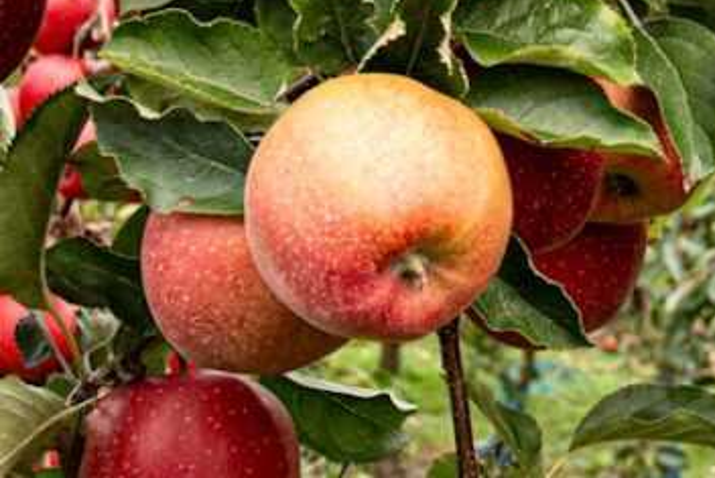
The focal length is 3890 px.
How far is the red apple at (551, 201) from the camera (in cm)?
118.3
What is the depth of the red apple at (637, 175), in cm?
128.1
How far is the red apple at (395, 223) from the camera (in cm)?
108.1
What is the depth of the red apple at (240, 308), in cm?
113.5
